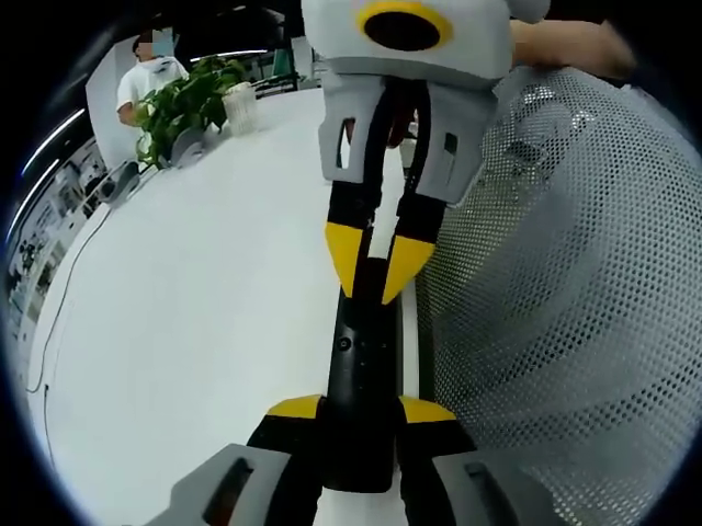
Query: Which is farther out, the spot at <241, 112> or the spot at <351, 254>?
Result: Looks like the spot at <241, 112>.
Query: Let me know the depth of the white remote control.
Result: No white remote control in view, so I can't say.
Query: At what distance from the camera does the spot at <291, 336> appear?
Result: The camera is 149 millimetres from the spot at <291, 336>.
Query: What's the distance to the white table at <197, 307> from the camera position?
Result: Depth: 161 millimetres.
